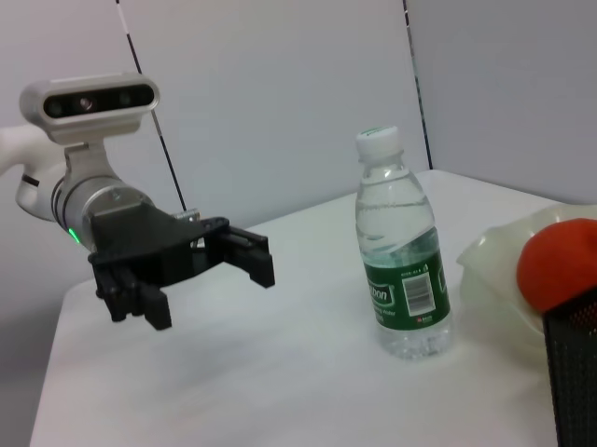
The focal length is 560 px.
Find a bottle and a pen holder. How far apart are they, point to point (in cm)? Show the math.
Bottle: pixel (396, 233), depth ≈ 40.3 cm
Pen holder: pixel (571, 323), depth ≈ 24.9 cm
Gap across the image ≈ 6.3 cm
Depth gap = 40.3 - 24.9 = 15.4 cm
Distance = sqrt(gap across the image^2 + depth gap^2) = sqrt(6.3^2 + 15.4^2) = 16.6 cm
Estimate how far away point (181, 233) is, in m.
0.37
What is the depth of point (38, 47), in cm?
73.6
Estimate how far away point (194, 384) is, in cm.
48.7
